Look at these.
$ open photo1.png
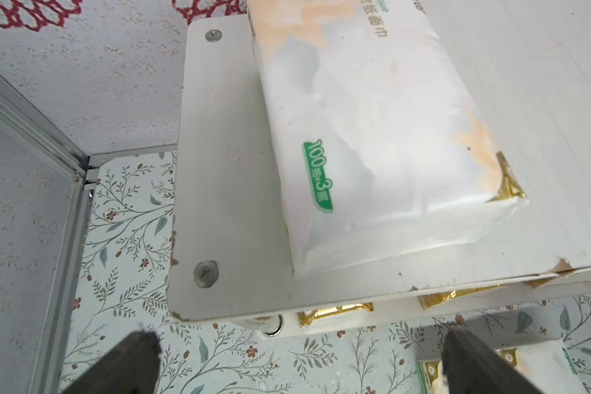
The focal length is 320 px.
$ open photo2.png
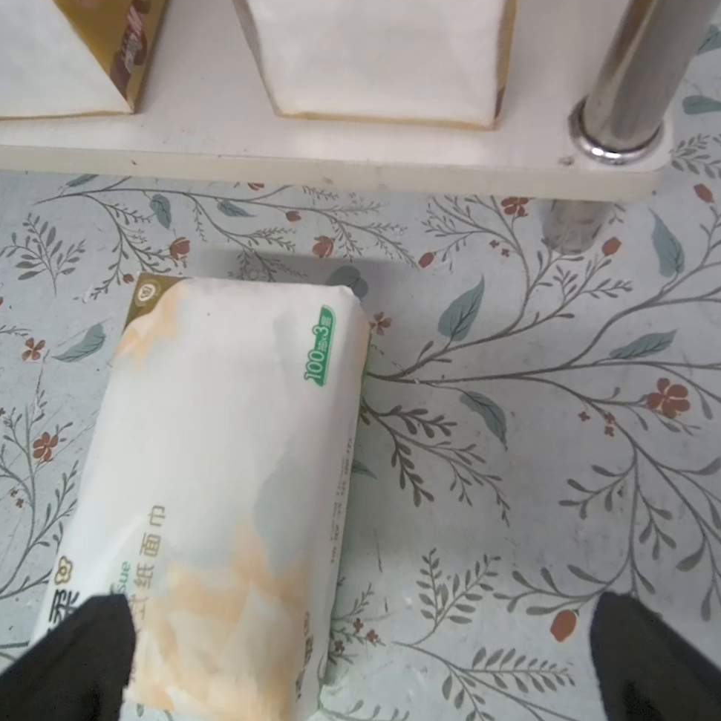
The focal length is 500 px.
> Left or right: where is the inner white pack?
Left.
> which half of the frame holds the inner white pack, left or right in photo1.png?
Right.
